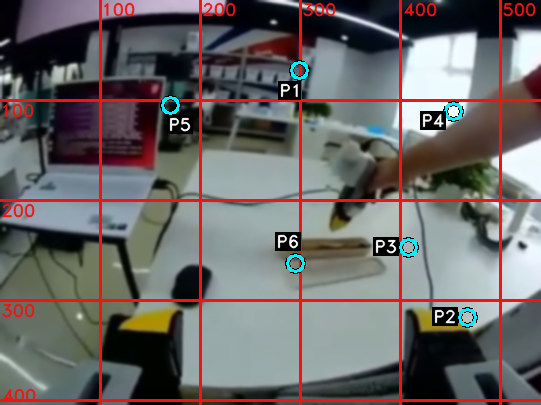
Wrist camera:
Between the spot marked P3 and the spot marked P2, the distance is one foot.
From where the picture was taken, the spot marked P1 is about eighteen feet away.
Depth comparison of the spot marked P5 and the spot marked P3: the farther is the spot marked P5.
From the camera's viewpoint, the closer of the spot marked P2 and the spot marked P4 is the spot marked P2.
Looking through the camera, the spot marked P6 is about two feet away.
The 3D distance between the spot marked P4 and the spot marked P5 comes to fifteen feet.
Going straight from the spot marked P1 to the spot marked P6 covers nineteen feet.
